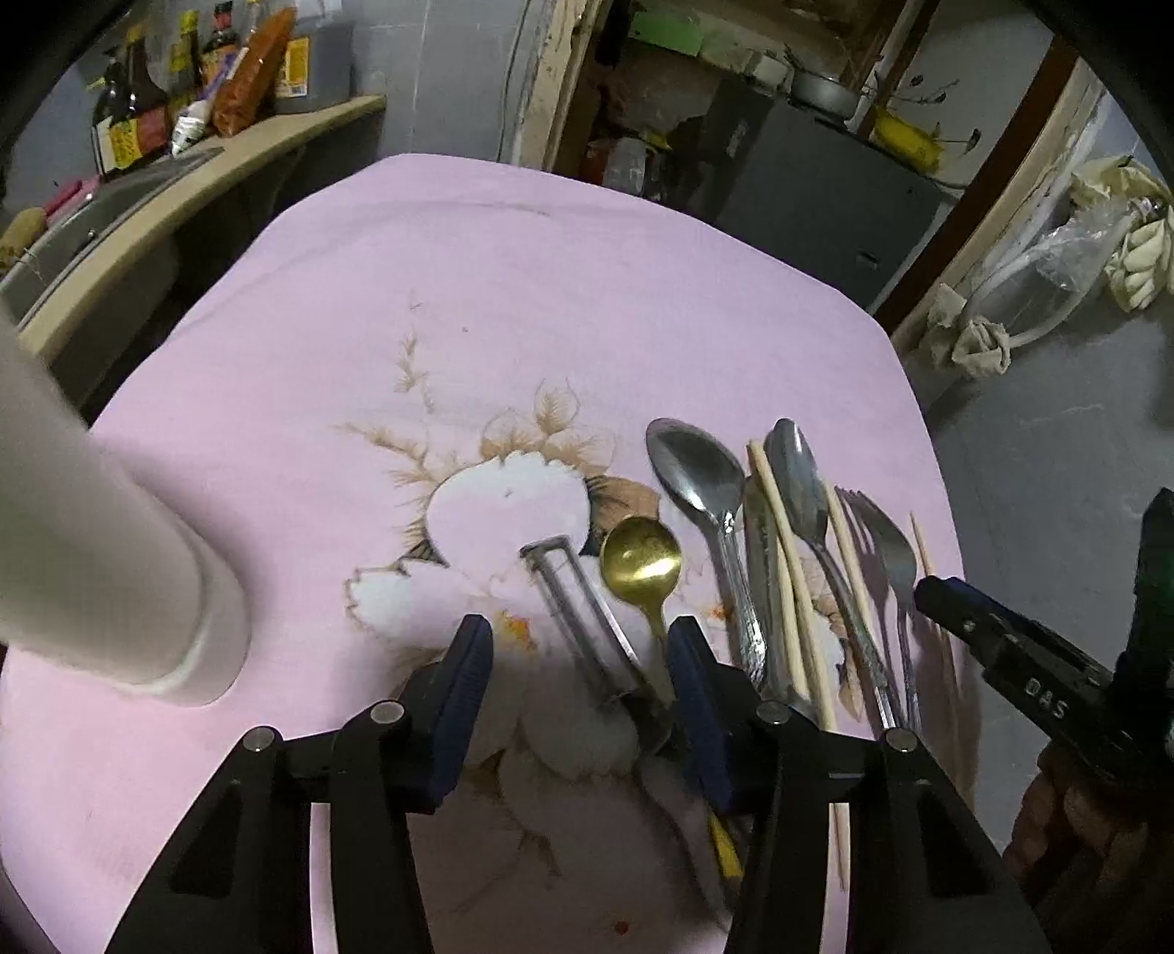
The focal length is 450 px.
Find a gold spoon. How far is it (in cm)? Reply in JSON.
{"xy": [640, 562], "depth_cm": 14.5}
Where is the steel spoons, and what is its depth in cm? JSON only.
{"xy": [693, 470], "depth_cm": 17.4}
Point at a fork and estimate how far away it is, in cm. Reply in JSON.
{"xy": [884, 544], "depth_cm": 17.4}
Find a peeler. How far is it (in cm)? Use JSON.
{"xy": [587, 624], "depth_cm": 13.6}
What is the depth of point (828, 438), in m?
0.214
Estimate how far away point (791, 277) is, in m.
0.296
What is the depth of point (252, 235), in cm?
45.1
